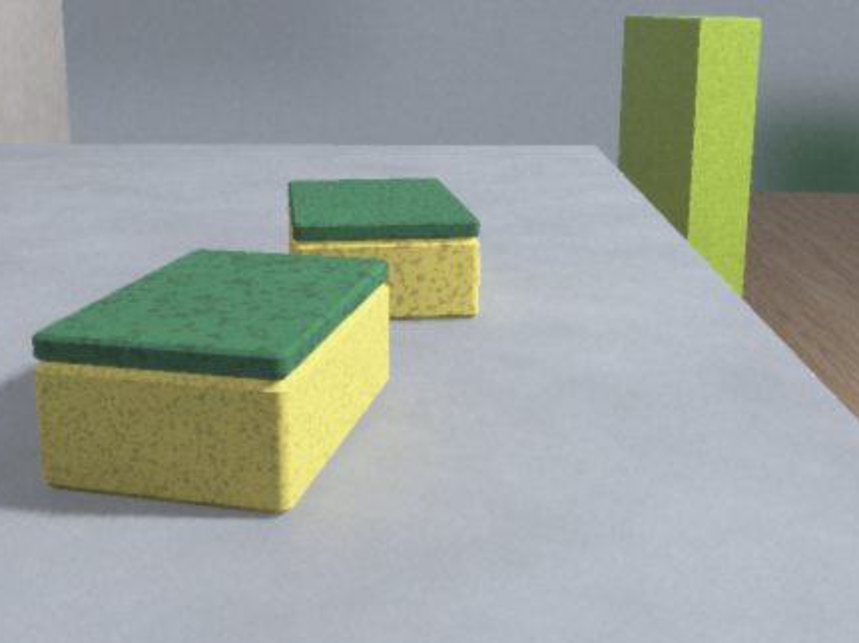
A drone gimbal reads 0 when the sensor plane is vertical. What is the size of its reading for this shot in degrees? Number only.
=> 16
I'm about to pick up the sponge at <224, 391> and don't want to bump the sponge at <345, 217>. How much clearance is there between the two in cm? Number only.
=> 4.8
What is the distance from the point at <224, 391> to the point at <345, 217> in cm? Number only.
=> 15.0
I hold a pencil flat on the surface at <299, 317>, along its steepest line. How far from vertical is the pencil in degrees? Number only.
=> 90
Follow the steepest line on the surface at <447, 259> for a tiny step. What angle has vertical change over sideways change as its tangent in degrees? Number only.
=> 90
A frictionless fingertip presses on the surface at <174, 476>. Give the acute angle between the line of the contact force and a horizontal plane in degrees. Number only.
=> 0
